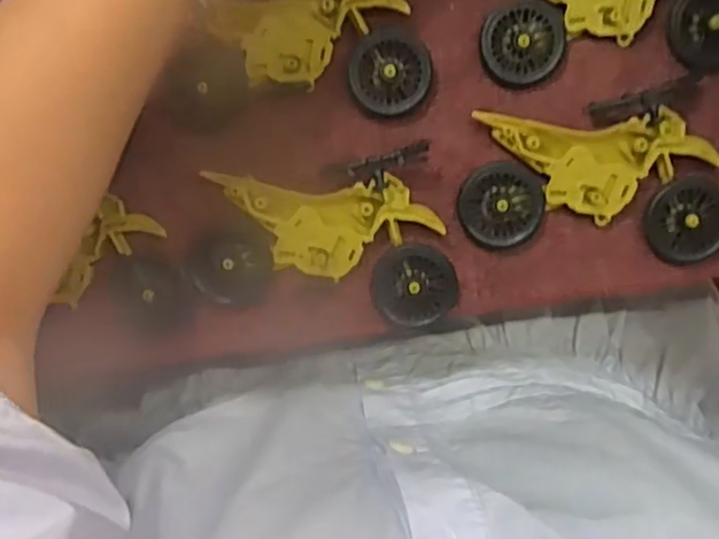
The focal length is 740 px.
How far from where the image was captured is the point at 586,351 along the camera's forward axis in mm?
402

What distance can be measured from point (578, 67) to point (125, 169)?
209mm

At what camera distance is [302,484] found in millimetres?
276

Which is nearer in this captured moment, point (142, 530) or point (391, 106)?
point (142, 530)

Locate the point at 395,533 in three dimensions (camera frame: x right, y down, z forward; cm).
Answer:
(1.2, 8.6, 24.3)

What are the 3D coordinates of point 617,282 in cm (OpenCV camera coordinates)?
(11.8, 0.5, 33.9)

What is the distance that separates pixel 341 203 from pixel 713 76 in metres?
0.177

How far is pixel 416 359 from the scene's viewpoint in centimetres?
39.8

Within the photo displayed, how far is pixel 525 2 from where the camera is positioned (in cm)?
32.4

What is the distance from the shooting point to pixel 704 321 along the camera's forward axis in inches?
19.06

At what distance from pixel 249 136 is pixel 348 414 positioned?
13.8 cm

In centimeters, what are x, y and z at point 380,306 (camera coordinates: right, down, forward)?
(1.0, 1.6, 33.1)

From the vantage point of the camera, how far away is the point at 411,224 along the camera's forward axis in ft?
1.075

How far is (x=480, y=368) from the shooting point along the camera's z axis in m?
0.378

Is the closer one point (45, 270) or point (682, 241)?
point (45, 270)

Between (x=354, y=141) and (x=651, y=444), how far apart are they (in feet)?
0.573

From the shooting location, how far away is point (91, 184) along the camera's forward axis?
10.47 inches

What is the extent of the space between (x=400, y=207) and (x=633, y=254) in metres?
0.109

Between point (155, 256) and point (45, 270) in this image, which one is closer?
point (45, 270)

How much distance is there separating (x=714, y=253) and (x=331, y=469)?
0.195 m

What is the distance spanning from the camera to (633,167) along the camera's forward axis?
327 millimetres
